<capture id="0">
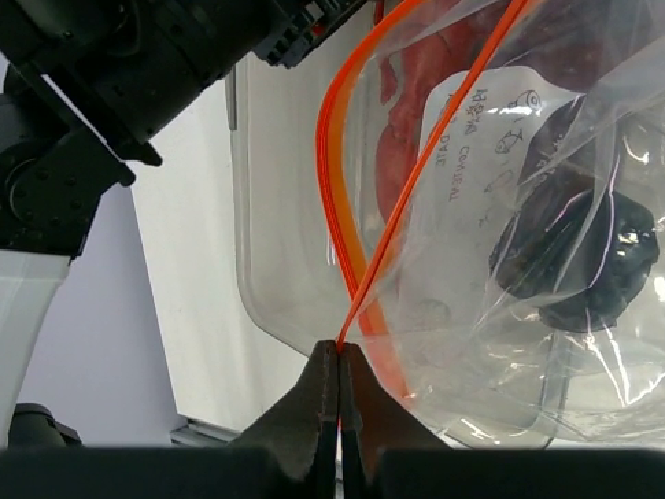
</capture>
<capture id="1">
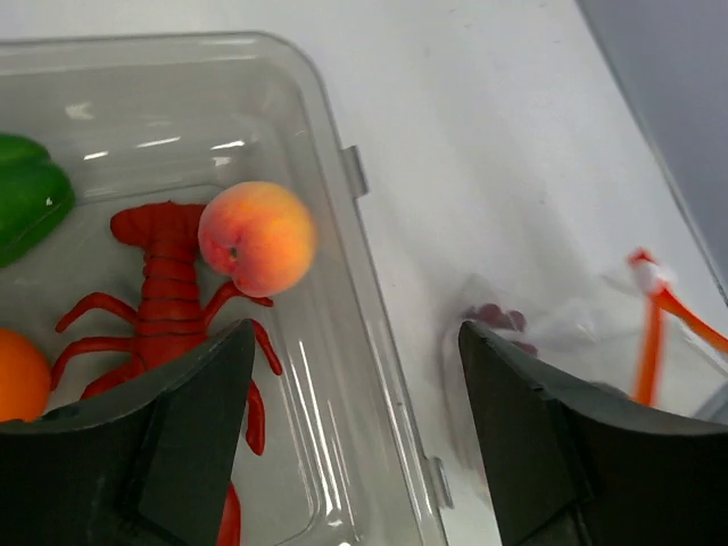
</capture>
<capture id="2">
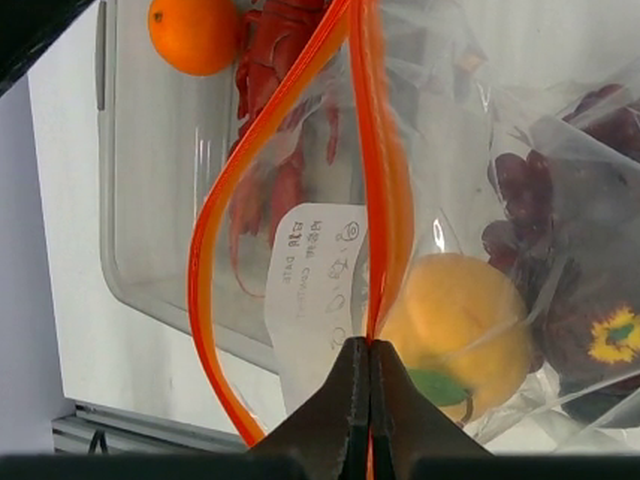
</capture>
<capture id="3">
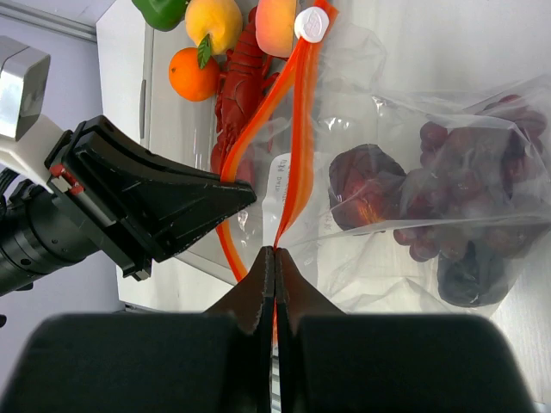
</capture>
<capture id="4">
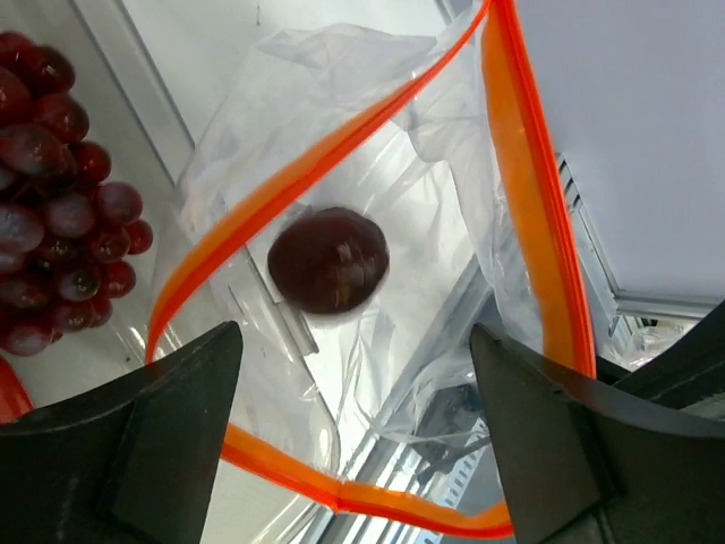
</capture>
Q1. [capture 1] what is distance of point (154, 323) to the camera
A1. 28.9 centimetres

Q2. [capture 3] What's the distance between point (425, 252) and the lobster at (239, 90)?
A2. 30.1 centimetres

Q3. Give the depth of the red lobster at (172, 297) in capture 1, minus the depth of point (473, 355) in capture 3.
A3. 26.8 centimetres

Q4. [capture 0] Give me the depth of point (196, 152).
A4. 69.9 centimetres

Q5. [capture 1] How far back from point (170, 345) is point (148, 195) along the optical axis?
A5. 4.8 centimetres

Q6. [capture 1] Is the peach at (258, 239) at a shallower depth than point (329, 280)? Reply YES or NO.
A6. YES

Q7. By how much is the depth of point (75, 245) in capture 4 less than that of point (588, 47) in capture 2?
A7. 12.8 centimetres

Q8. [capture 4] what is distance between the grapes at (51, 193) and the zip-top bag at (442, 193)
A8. 33.0 centimetres

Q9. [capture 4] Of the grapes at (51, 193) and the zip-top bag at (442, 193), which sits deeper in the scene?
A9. the zip-top bag

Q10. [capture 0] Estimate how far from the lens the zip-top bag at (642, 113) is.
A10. 28.5 centimetres

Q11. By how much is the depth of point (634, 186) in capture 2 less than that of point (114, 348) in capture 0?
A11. 59.2 centimetres

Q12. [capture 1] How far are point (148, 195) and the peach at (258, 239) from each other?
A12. 12.0 centimetres

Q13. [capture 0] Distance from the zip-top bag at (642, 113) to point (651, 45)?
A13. 3.3 centimetres

